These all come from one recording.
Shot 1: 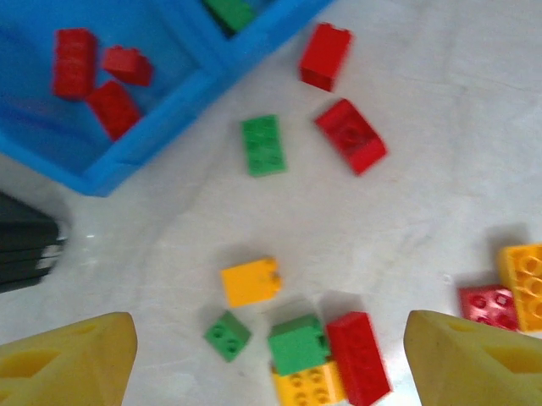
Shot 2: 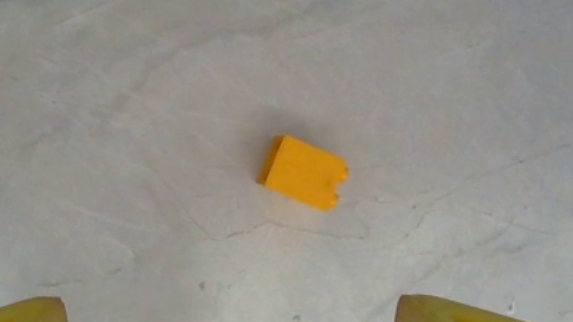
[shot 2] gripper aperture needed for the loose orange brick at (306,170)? 4.3 cm
